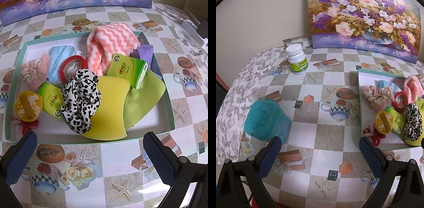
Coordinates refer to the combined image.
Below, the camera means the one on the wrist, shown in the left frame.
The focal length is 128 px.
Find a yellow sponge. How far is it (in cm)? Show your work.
Location: (107, 106)
Opposite edges: (103, 140), (116, 77)
Size in the image = √((116 − 103)² + (140 − 77)²) = 64 px
Real size ≈ 9.7 cm
Depth = focal length × real size ÷ size in the image = 128 × 9.7 ÷ 64 = 19.4 cm
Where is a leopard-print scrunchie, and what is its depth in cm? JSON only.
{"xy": [80, 97], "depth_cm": 17.1}
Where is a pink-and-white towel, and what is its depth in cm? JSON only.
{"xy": [111, 43], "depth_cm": 21.3}
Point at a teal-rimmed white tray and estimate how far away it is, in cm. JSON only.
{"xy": [15, 81], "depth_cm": 23.5}
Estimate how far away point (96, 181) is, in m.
0.174
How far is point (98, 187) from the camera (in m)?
0.169
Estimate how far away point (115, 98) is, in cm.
18.5
